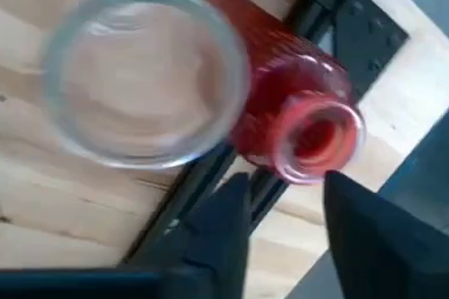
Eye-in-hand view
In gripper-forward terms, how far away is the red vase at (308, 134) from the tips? Roughly 3.0 centimeters.
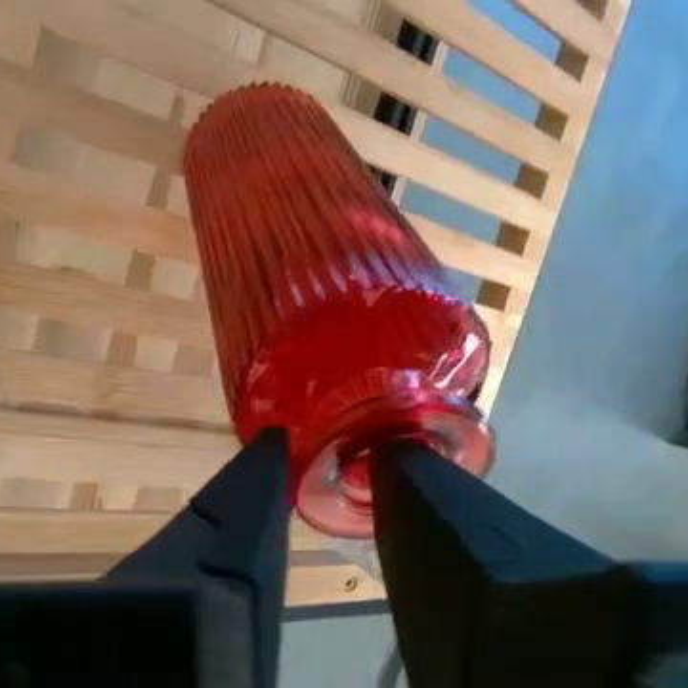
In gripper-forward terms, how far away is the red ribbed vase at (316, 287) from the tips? Roughly 1.0 centimeters.
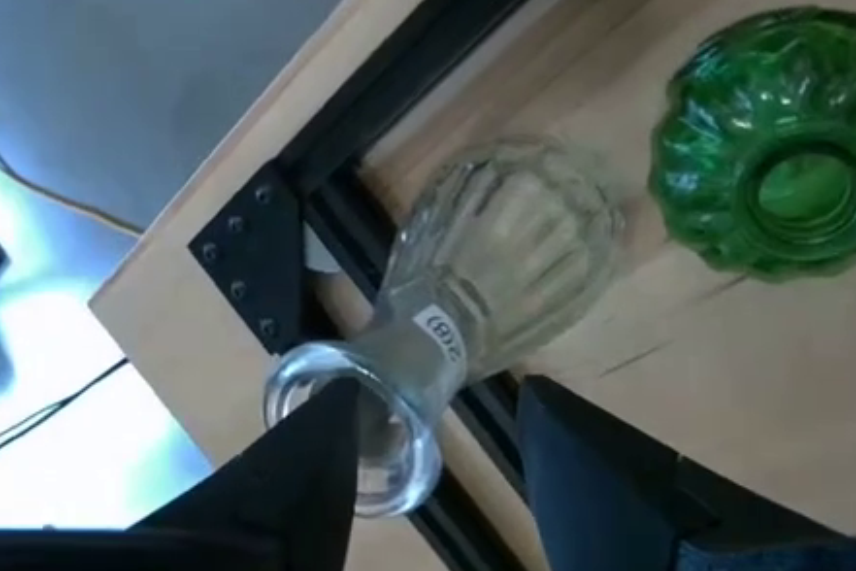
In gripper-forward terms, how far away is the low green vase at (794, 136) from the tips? Roughly 4.0 centimeters.
